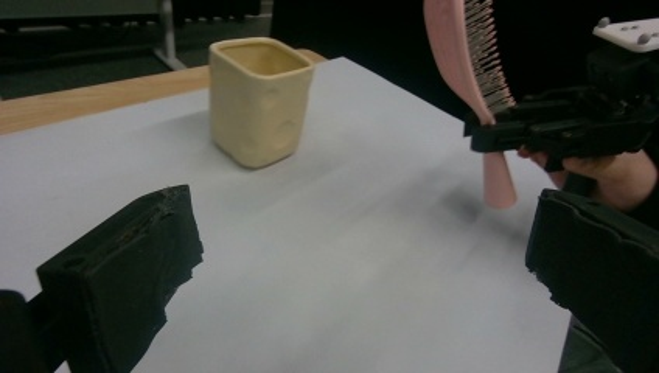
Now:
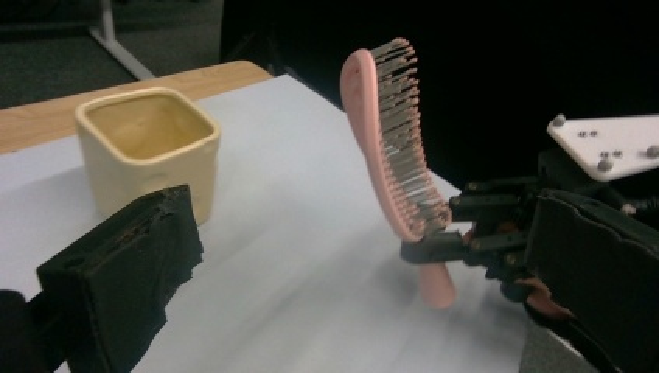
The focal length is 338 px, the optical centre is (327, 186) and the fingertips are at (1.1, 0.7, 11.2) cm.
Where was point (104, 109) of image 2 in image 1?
[229, 49]
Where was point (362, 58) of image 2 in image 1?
out of view
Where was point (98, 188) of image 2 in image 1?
[217, 118]
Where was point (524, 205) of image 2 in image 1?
[576, 105]
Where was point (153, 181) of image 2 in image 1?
[269, 95]
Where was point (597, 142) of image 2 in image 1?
[637, 31]
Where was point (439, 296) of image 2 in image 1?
[501, 194]
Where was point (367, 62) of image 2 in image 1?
out of view
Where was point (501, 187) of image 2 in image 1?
[555, 93]
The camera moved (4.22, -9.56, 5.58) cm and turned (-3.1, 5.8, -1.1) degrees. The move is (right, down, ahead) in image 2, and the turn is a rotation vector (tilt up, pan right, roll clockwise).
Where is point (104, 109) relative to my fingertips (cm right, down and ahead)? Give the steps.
Match in image 1: (229, 49)
Lens distortion: small
With the camera's turn undone = (229, 49) rotated by (3.1, -5.8, 1.1) degrees = (191, 19)
Disparity in y = 19 - 109 = -90 px
Pixels from centre = 19 - 186 = -167 px
Depth = (focal length * move down - pixels from centre * move ahead) / disparity = (338 * (-9.56) - (-167) * 5.58) / (-90) = (-3231.28 - (-931.86)) / (-90) = -2299.42 / (-90) = 25.5 cm
Right of the camera: about -17.0 cm
Down from the camera: about -5.9 cm
Offset = (right, down, depth) - fingertips = (-17.0, -5.9, 25.5) - (1.1, 0.7, 11.2) = (-18.1, -6.6, 14.3) cm
Would closing now pinch that exact spot? no
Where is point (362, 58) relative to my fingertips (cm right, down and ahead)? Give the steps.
Match in image 1: out of view, so can't triangulate
Depth: about 16.5 cm
Right of the camera = (x - centre x) * depth / focal length = (362 - 327) * 16.5 / 338 = 1.7 cm
Down from the camera = (y - centre y) * depth / focal length = (58 - 186) * 16.5 / 338 = -6.2 cm
Offset = (right, down, depth) - fingertips = (1.7, -6.2, 16.5) - (1.1, 0.7, 11.2) = (0.6, -6.9, 5.3) cm
Would closing now pinch that exact spot? no
